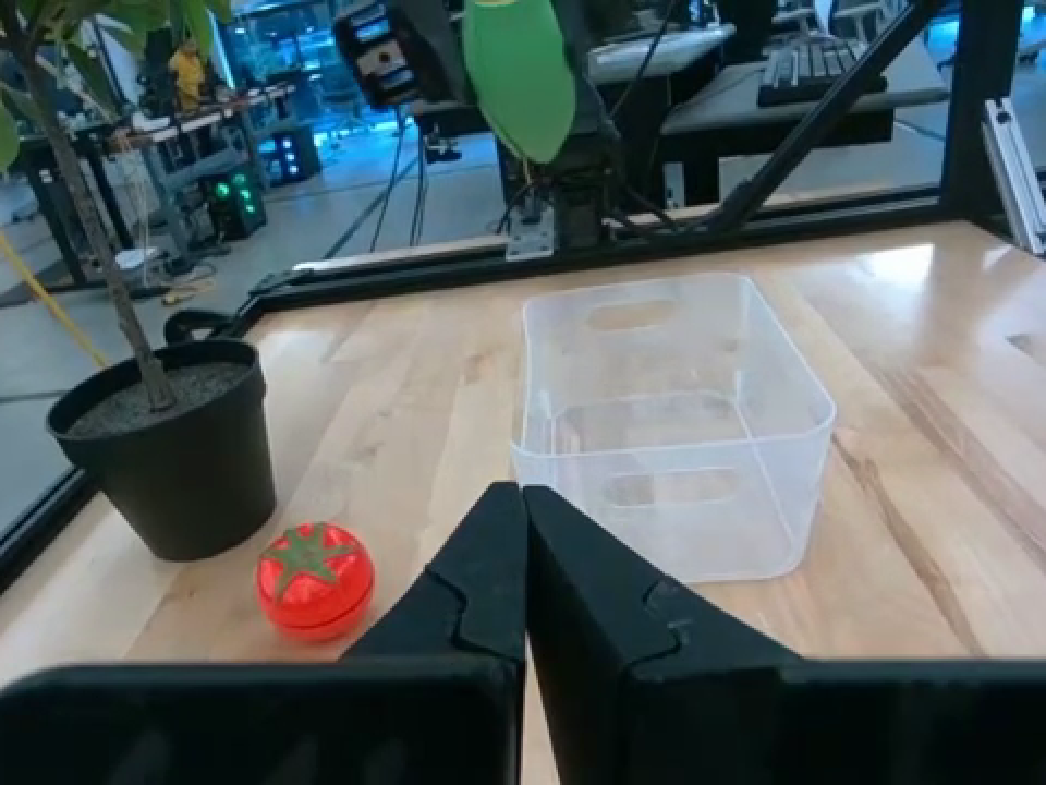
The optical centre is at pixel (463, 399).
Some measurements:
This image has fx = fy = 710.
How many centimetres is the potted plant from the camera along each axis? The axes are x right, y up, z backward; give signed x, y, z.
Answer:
(-15.4, -1.1, -35.7)
